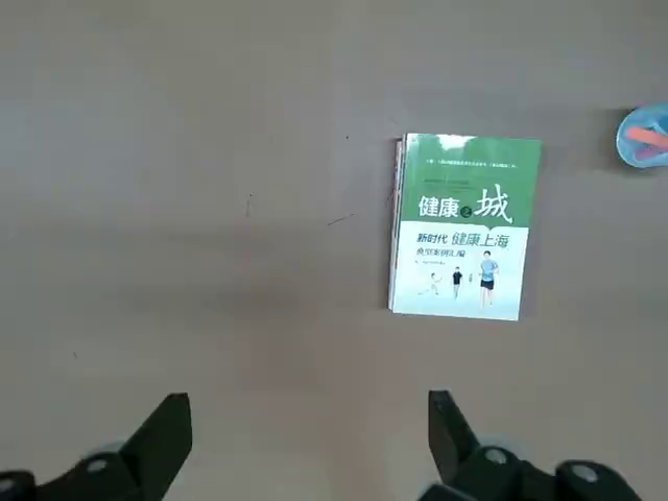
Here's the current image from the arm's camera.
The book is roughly 18.1 centimeters across.
